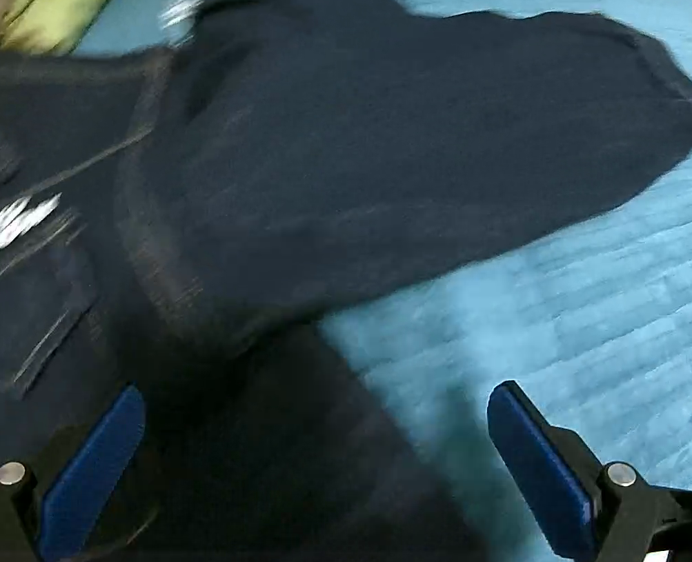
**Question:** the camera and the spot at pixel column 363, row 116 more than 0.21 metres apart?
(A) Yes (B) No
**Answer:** (B)

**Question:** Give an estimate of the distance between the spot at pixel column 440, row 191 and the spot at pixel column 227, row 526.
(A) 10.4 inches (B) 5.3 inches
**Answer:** (B)

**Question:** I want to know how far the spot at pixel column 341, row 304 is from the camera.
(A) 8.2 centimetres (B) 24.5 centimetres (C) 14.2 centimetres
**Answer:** (C)

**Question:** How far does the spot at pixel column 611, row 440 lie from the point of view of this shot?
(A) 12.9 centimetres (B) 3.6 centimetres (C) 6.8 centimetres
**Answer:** (A)

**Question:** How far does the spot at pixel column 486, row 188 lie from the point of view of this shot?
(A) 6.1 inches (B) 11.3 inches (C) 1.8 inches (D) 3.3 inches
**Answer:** (A)

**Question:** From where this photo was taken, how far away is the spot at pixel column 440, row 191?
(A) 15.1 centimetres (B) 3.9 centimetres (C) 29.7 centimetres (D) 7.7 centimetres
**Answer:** (A)

